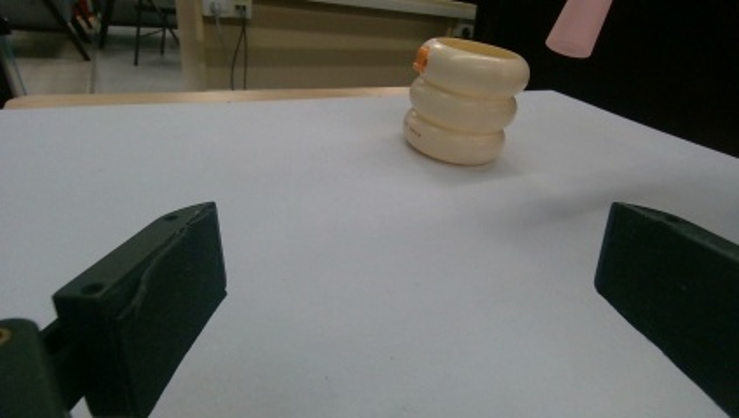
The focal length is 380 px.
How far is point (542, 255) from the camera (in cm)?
26.3
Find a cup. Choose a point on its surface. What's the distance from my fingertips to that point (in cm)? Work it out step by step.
Where the fingertips would meet: at (403, 216), depth ≈ 11.2 cm
Cup: at (467, 103), depth ≈ 32.9 cm
Forward = object depth − fingertip depth = 32.9 − 11.2 = 21.7 cm
Right of the fingertips ≈ 7.5 cm
Down from the fingertips ≈ -9.4 cm
Total distance = √(forward² + right² + down²) = √(21.7² + 7.5² + (-9.4)²) = 24.8 cm
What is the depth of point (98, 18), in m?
3.03
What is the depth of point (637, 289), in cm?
8.4
